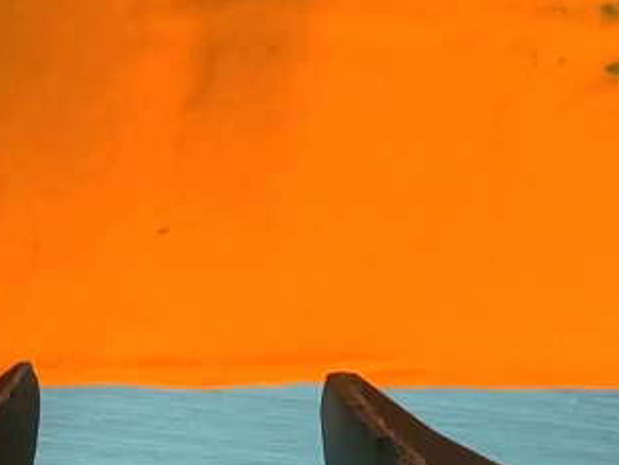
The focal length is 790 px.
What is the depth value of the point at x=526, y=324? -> 27.4 cm
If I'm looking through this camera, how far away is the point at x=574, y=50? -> 24.0 cm
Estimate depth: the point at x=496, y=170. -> 24.9 cm
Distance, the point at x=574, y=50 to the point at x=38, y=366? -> 18.7 cm
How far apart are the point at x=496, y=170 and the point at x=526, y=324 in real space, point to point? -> 5.8 cm
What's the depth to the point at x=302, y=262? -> 24.8 cm
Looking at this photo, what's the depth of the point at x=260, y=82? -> 22.3 cm
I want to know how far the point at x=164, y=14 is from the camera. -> 21.1 cm
